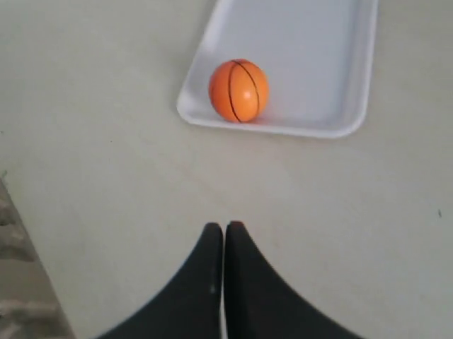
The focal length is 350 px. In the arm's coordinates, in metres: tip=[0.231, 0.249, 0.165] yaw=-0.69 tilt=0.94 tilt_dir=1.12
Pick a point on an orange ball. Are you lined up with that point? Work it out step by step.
Orange ball: at (238, 84)
Spot straight below the gripper: (289, 314)
Offset right in the picture ≈ -0.024 m
Offset up in the picture ≈ 0.188 m
Picture right, in the arm's axes = (cos(yaw), sin(yaw)) = (cos(-0.69), sin(-0.69)) = (0.771, -0.637)
Picture up, in the arm's axes = (-sin(yaw), cos(yaw)) = (0.637, 0.771)
Move = offset right × picture right + offset up × picture up = -0.024 × (0.771, -0.637) + 0.188 × (0.637, 0.771) = (0.101, 0.160) m
Target = tip + move = (0.231, 0.249) + (0.101, 0.160) = (0.332, 0.409) m
Distance to move = √(0.101² + 0.160²) = 0.189 m
Lined up (within 0.02 m)? 0.189 ≥ 0.02, so no
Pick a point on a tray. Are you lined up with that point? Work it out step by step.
Tray: at (312, 46)
Spot straight below the gripper: (289, 314)
Offset right in the picture ≈ 0.050 m
Offset up in the picture ≈ 0.281 m
Picture right, in the arm's axes = (cos(yaw), sin(yaw)) = (cos(-0.69), sin(-0.69)) = (0.771, -0.637)
Picture up, in the arm's axes = (-sin(yaw), cos(yaw)) = (0.637, 0.771)
Move = offset right × picture right + offset up × picture up = 0.050 × (0.771, -0.637) + 0.281 × (0.637, 0.771) = (0.218, 0.185) m
Target = tip + move = (0.231, 0.249) + (0.218, 0.185) = (0.449, 0.434) m
Distance to move = √(0.218² + 0.185²) = 0.286 m
Lined up (within 0.02 m)? 0.286 ≥ 0.02, so no
